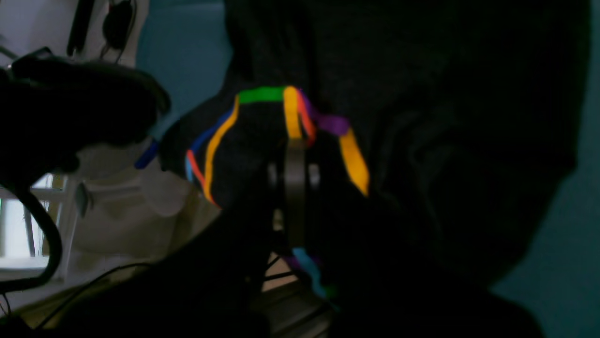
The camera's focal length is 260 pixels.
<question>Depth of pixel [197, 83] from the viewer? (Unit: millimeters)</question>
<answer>About 303 mm.</answer>
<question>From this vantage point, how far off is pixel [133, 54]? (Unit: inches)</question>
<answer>About 20.7 in.</answer>
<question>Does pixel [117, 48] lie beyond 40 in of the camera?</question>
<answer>No.</answer>
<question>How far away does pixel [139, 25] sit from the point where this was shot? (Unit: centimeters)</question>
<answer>About 52.7 cm.</answer>
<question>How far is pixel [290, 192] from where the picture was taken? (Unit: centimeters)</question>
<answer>About 8.9 cm.</answer>
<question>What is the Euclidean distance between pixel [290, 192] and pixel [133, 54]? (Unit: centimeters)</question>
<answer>About 60.4 cm.</answer>
